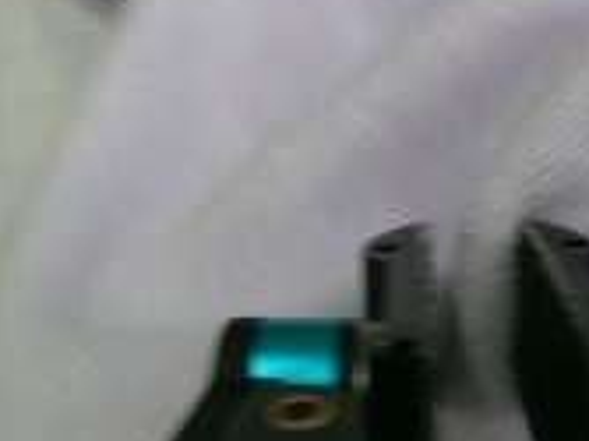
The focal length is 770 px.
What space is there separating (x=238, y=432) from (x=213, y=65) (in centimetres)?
12.1

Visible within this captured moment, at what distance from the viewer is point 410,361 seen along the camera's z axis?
0.07 meters

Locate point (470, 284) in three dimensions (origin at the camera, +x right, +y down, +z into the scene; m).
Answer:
(0.025, 0.009, 0.107)

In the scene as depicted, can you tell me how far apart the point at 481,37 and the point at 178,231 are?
6.7 cm

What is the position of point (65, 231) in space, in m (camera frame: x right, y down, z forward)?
(-0.043, 0.002, 0.152)

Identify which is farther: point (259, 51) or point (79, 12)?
point (79, 12)

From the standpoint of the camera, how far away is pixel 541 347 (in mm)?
89

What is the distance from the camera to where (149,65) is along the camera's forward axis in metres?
0.17

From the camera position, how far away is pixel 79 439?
0.13 metres

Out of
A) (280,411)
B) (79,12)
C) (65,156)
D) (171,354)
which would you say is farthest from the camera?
(79,12)

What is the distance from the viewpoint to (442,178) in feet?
0.45

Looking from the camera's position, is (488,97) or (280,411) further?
(488,97)

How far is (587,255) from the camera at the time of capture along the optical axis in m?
0.09

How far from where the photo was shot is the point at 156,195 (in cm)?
15.9

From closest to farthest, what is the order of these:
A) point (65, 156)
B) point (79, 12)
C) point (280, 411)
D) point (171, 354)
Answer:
point (280, 411)
point (171, 354)
point (65, 156)
point (79, 12)

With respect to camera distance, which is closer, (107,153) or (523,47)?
(523,47)

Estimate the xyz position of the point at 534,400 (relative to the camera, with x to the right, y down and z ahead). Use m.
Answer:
(0.029, 0.022, 0.090)

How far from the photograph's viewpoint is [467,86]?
5.35 inches

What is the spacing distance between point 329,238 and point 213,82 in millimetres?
55

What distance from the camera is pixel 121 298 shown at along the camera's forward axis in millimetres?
141

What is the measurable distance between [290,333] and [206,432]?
1.5 centimetres

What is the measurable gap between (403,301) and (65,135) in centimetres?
10.7

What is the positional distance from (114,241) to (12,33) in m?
0.09
